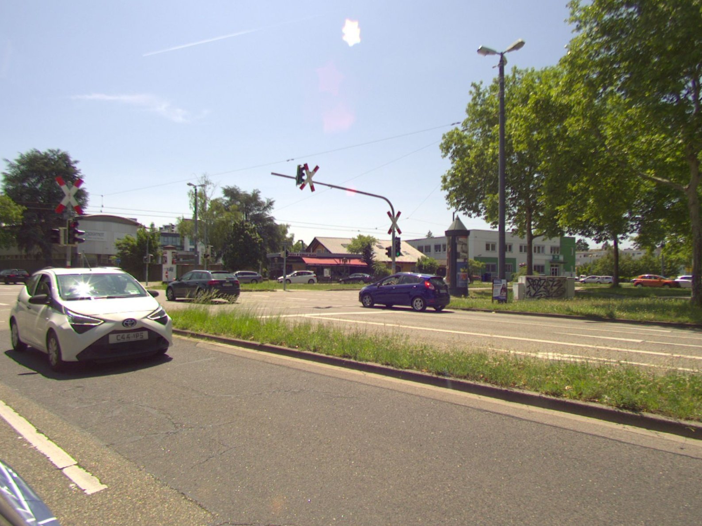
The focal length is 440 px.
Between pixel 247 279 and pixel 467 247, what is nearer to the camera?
pixel 247 279

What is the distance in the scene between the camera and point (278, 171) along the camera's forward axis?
20.0 m

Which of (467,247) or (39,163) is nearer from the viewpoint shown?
(467,247)

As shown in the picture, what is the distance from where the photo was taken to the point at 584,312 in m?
15.1

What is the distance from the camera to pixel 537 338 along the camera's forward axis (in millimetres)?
8842

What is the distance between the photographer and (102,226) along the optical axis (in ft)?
220

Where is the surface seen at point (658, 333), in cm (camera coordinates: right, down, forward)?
(713, 160, 1004)

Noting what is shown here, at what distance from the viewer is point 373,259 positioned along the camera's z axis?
67.1 metres

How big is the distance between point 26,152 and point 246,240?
115 ft

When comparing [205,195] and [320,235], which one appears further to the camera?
[320,235]

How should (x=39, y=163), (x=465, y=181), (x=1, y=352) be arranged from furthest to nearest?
(x=39, y=163) → (x=465, y=181) → (x=1, y=352)

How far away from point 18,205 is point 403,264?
179 feet

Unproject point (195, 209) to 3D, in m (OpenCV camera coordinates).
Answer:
(-16.93, -5.73, 48.61)

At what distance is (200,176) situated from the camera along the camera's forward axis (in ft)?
190

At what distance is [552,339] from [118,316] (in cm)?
802

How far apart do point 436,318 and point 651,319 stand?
709 centimetres

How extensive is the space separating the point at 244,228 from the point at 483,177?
34.1m

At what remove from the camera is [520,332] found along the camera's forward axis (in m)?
9.88

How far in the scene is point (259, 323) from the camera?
8.74m

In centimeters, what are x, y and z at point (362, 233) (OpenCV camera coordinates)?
(184, -441, 6840)

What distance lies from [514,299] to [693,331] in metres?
9.19

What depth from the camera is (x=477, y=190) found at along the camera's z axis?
33.0 m

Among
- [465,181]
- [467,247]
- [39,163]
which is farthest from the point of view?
[39,163]
